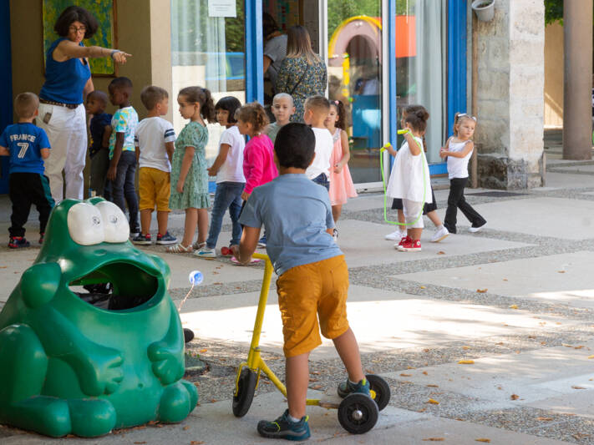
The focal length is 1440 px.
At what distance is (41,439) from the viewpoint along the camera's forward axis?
594cm

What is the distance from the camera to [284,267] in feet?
20.1

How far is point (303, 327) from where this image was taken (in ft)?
19.7

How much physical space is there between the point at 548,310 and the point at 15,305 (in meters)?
4.51

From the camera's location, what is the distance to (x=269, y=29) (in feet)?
61.5

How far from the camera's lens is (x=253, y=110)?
11669 millimetres

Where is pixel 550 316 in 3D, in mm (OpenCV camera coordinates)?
(1651, 616, 9375)

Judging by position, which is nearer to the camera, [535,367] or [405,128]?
[535,367]

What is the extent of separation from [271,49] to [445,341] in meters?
9.67

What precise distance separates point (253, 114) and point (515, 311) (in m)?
3.08

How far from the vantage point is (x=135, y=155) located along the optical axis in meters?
13.9

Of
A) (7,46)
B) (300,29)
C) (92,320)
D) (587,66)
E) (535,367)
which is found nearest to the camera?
(92,320)

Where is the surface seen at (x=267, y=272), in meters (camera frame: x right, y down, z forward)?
(-0.13, 0.22, 6.38)

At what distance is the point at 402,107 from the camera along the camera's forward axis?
20022mm

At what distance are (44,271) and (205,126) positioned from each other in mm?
6511

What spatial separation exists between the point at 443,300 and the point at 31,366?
15.4 ft

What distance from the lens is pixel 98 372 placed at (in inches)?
232

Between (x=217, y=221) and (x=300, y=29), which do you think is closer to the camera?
(x=217, y=221)

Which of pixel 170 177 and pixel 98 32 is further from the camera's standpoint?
pixel 98 32

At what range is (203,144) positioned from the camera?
12.4 m

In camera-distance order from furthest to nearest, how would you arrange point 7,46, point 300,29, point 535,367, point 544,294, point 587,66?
point 587,66 > point 7,46 > point 300,29 > point 544,294 > point 535,367

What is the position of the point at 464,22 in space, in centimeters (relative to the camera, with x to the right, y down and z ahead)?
(237, -284, 2039)

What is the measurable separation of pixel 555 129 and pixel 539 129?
62.9ft
